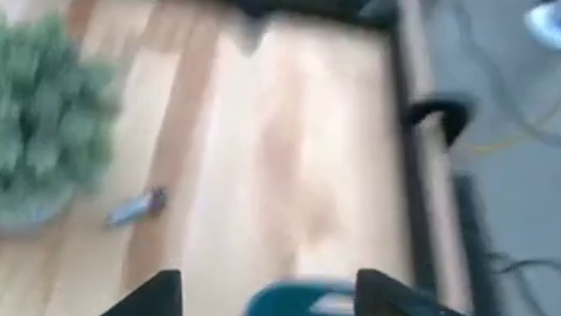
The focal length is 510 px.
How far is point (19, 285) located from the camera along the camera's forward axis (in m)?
0.336

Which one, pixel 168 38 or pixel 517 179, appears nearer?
pixel 168 38

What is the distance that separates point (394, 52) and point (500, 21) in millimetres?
2125

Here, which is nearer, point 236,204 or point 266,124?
point 236,204

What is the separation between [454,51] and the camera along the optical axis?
7.405 ft

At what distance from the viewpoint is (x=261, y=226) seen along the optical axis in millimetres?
420

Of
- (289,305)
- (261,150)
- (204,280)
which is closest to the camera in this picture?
(289,305)

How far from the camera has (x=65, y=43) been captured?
330 mm

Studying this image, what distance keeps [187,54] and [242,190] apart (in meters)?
0.181

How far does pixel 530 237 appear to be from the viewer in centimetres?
167.1

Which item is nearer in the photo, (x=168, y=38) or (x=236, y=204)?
(x=236, y=204)

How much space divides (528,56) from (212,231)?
7.506 feet

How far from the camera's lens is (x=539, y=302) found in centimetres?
151.5

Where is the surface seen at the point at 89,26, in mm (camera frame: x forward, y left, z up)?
(536, 204, 140)

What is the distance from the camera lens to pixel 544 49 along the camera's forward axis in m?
2.415

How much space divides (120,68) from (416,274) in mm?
334

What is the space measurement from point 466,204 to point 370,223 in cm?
10.6

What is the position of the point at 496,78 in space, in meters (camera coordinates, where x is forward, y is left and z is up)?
(2.205, -0.851, 0.311)

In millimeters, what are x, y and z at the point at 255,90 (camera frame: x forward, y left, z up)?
(527, 28, 67)

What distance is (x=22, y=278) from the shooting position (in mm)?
340

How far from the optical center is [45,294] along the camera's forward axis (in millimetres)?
337

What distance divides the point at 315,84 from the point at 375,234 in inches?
7.31

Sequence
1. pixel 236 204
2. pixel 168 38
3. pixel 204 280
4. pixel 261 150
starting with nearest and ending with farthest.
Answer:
pixel 204 280 → pixel 236 204 → pixel 261 150 → pixel 168 38
